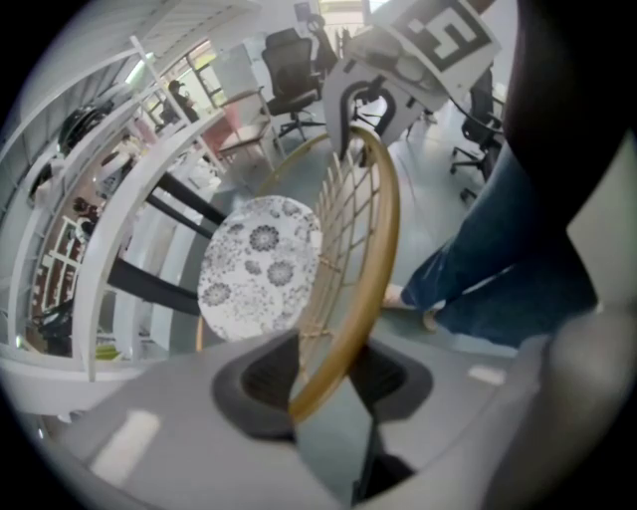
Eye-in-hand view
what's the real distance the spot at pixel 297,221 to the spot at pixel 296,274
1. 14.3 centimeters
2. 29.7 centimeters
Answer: 1
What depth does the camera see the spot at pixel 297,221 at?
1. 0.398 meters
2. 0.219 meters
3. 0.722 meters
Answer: 1
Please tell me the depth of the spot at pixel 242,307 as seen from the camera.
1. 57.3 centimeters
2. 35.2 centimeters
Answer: 2
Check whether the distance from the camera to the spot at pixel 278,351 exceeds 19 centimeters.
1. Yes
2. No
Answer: 2
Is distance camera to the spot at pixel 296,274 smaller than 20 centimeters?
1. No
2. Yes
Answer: 1
